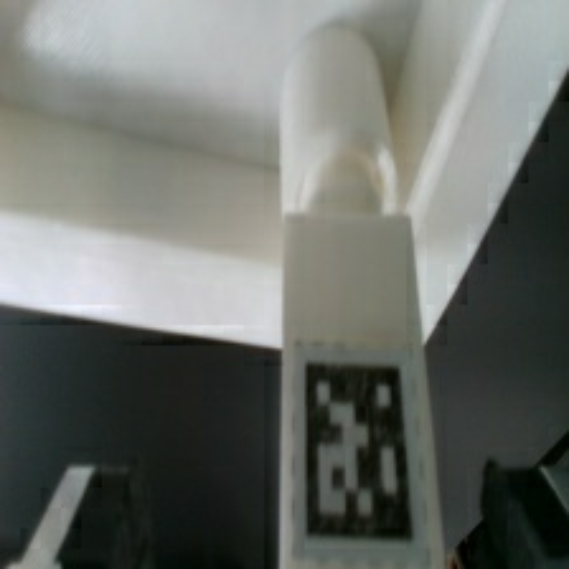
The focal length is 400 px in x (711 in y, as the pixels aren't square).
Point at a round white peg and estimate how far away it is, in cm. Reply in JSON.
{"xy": [339, 123], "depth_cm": 10.2}
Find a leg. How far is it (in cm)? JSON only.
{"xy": [351, 306], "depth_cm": 8.9}
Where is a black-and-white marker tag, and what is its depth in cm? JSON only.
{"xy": [351, 448], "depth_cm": 8.1}
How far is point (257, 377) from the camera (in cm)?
21.2
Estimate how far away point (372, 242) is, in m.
0.093
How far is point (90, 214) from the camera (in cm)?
11.9
